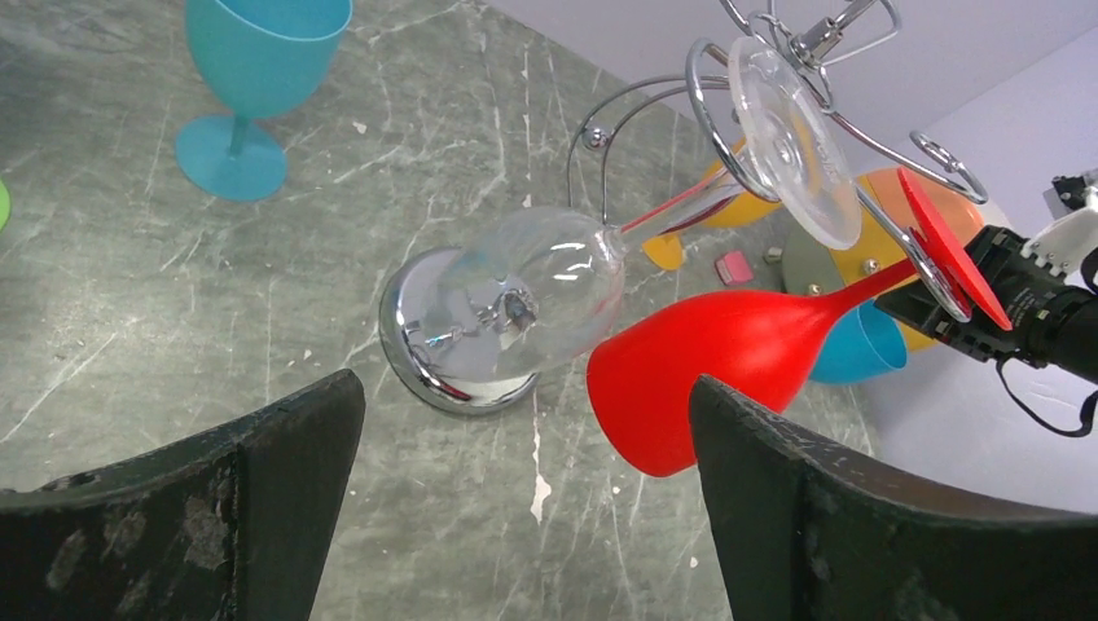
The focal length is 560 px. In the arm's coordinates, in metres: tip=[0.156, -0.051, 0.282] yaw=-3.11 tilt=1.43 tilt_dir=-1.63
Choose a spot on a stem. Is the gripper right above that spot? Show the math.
Stem: pixel (238, 145)
Going straight down, the gripper lands at: (284, 517)
Error right in the image ≈ -0.095 m
Error up in the image ≈ 0.247 m
Image right, in the arm's axes = (cos(yaw), sin(yaw)) = (cos(-3.11), sin(-3.11)) = (-1.000, -0.032)
Image up, in the arm's axes = (-sin(yaw), cos(yaw)) = (0.032, -1.000)
Move = error right × image right + error up × image up = -0.095 × (-1.000, -0.032) + 0.247 × (0.032, -1.000) = (0.103, -0.244) m
Target = tip + move = (0.156, -0.051) + (0.103, -0.244) = (0.259, -0.295) m
Distance to move = √(0.103² + (-0.244)²) = 0.265 m
Lined up (within 0.02 m)? 0.265 ≥ 0.02, so no
